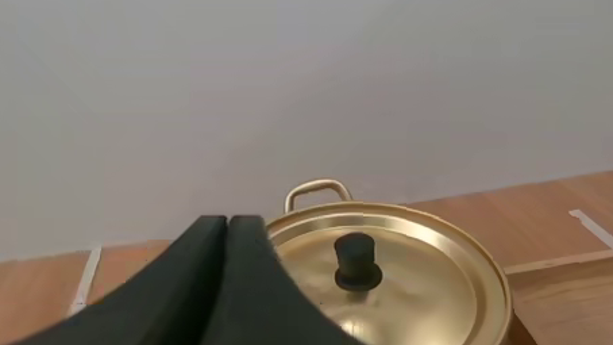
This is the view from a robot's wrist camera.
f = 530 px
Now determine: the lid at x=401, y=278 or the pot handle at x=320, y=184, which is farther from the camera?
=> The pot handle lies farther out.
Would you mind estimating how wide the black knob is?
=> 0.8 inches, roughly.
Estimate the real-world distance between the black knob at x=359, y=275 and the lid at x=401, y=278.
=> About 1.1 inches apart.
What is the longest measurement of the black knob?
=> About 1.2 inches, I think.
